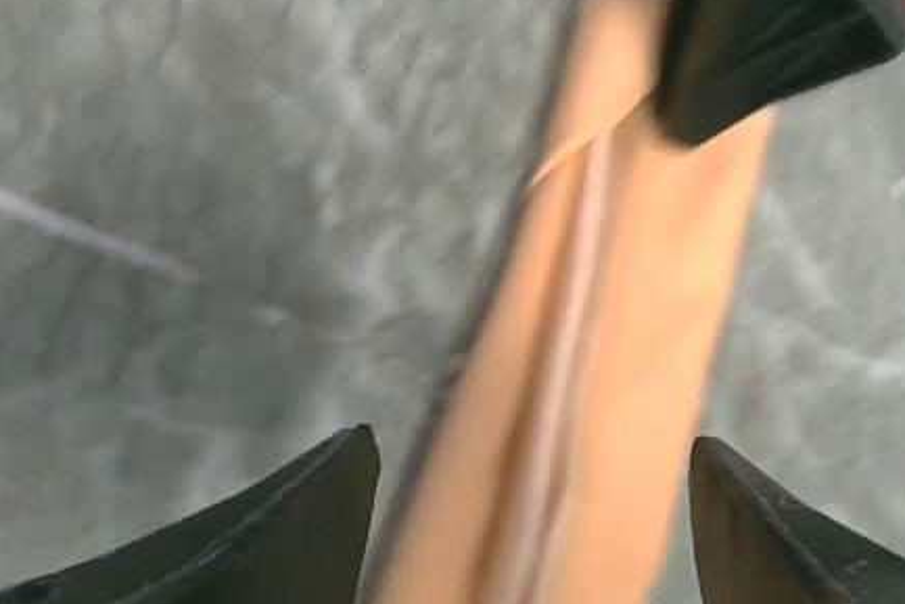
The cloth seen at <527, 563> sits 9.3 centimetres from the gripper's fingertips.
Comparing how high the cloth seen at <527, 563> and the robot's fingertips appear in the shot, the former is lower.
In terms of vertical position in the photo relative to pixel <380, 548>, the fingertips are further up.
